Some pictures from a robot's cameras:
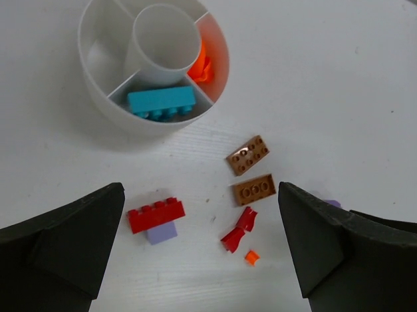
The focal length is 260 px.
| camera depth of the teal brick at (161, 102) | 251 millimeters |
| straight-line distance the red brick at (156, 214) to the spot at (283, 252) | 217 millimeters |
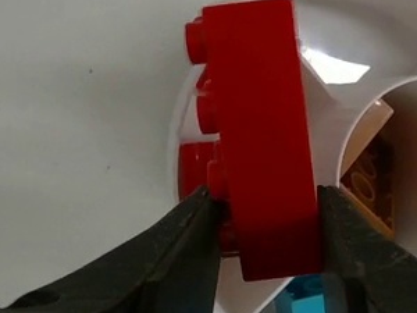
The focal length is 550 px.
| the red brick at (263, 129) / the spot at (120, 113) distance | 141 millimeters |
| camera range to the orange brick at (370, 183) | 207 millimeters |
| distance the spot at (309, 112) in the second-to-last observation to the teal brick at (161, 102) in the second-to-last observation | 294 millimeters |
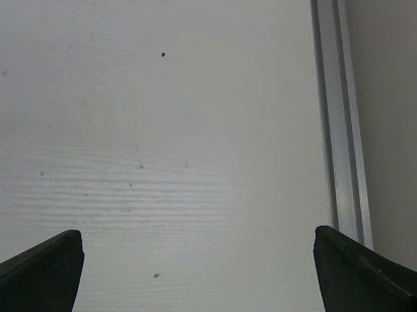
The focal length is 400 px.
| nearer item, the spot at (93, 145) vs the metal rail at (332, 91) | the spot at (93, 145) |
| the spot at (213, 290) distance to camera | 313 millimeters |
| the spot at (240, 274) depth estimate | 325 millimeters |
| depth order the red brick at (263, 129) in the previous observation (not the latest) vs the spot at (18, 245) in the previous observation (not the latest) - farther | the spot at (18, 245) in the previous observation (not the latest) |
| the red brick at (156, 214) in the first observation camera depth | 297 millimeters |
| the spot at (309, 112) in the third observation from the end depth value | 447 millimeters |
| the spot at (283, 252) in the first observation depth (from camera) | 396 millimeters |
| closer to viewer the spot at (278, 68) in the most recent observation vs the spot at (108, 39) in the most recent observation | the spot at (108, 39) in the most recent observation |
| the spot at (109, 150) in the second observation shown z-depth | 258 millimeters |
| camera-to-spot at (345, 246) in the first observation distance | 76 millimeters |
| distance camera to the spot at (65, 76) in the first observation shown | 303 millimeters |
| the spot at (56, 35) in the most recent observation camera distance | 330 millimeters |
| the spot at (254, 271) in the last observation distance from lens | 330 millimeters |
